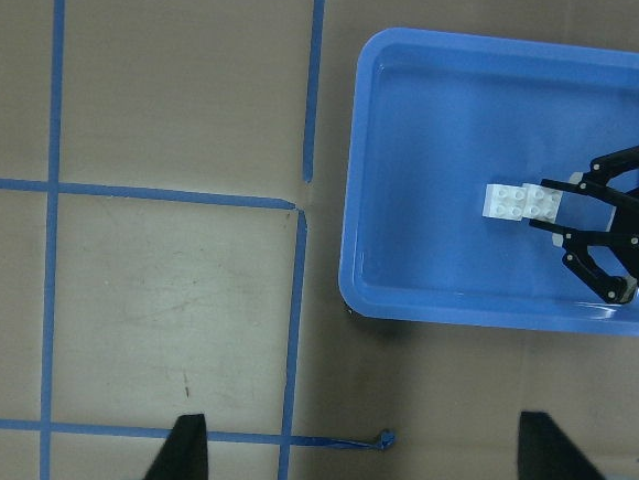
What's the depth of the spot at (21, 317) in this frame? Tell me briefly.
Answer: Approximately 50.5 cm.
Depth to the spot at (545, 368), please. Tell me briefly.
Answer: It's roughly 52.7 cm from the lens.
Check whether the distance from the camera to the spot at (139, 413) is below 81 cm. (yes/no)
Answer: yes
